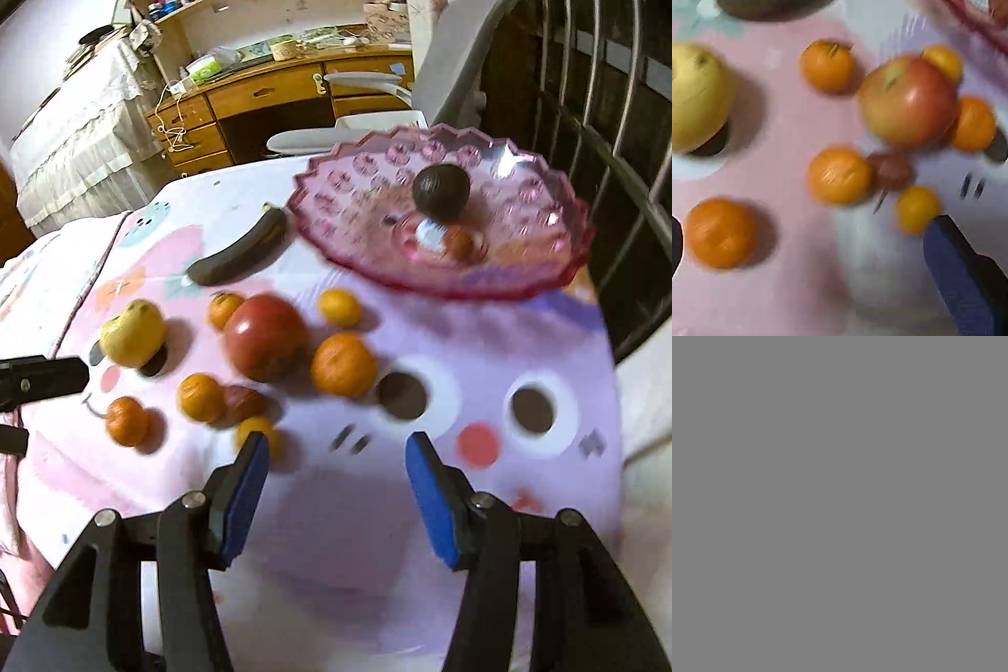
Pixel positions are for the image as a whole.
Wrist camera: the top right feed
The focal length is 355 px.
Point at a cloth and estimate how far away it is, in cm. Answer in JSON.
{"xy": [778, 317], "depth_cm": 21.4}
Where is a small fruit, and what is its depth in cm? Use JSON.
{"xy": [1002, 7], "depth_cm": 30.6}
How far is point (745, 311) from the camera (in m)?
0.212
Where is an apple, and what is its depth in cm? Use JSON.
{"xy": [908, 102], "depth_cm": 21.3}
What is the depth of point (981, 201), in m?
0.263
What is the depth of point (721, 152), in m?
0.241
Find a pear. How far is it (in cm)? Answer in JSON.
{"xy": [680, 96], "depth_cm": 18.8}
